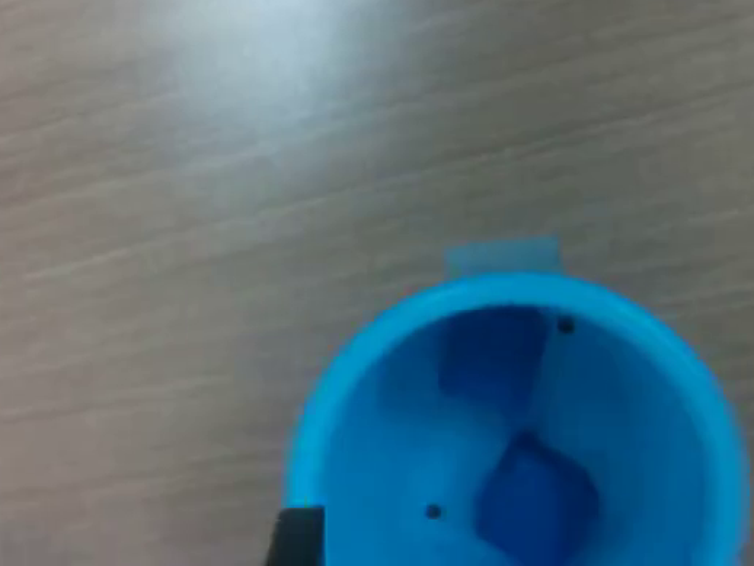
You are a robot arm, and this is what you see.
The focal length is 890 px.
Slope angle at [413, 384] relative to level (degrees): 15
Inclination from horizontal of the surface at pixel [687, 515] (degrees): 85
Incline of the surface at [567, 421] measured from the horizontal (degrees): 8
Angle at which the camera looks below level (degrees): 81
